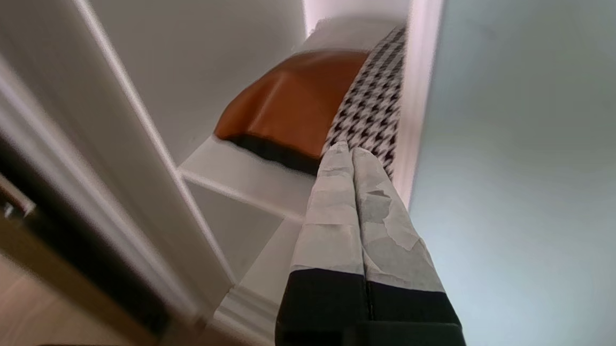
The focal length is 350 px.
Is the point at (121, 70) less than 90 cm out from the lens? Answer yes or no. Yes
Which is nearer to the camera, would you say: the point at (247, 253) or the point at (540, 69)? the point at (540, 69)
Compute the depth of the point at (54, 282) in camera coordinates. 63.5 cm.
